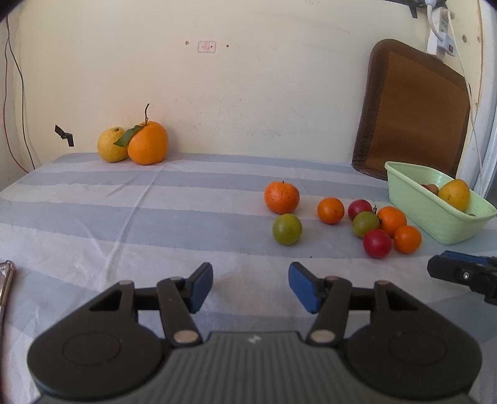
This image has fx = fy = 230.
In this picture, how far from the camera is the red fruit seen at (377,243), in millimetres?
190 mm.

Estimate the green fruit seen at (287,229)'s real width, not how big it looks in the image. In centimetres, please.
2.8 cm.

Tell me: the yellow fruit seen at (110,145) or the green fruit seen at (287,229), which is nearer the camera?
The green fruit.

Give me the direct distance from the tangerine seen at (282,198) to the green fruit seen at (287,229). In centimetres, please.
5.0 cm.

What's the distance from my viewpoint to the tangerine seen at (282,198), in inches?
9.6 in.

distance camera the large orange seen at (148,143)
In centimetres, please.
35.3 cm.

